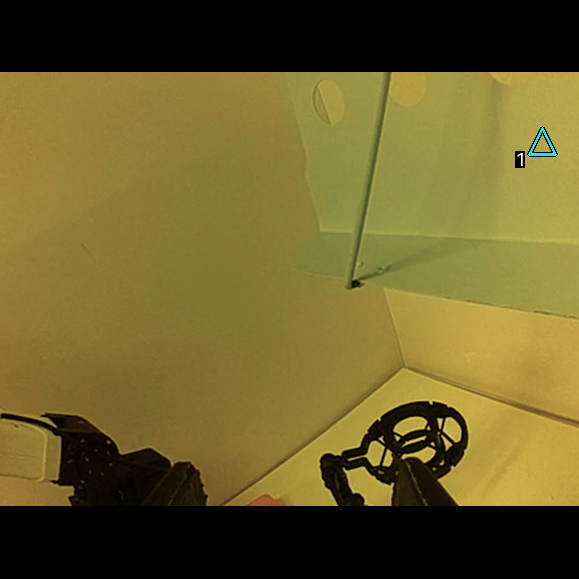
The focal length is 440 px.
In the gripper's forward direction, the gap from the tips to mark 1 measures 2.2 inches.
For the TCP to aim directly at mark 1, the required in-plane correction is 2.8 inches right and 2.7 inches up.
